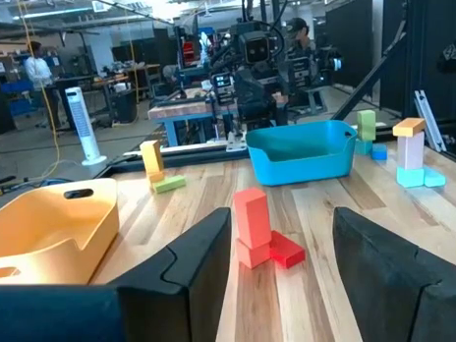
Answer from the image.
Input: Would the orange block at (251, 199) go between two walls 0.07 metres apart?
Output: Yes.
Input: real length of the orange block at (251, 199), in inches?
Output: 2.7 inches.
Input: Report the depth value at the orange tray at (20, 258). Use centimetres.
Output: 31.4 centimetres.
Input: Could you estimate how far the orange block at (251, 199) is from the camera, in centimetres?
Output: 35.0 centimetres.
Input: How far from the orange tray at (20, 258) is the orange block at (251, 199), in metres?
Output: 0.239 metres.
